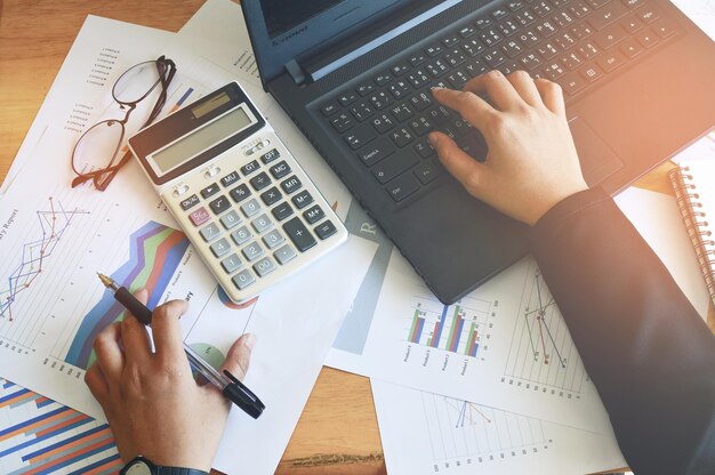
Input: Which of the eyeglasses and the pen clip is at the greater distance from the camera?
Output: the eyeglasses
Input: What distance separates the black keyboard key seen at (394, 166) from the camera in inches?
Output: 30.5 inches
Input: Tell me how far into the scene the calculator sits, measured from the camera. I need it in inches.
Output: 30.3 inches
Input: Can you measure the eyeglasses seen at (113, 130) to the black keyboard key seen at (394, 166) in inches?
Output: 9.4 inches
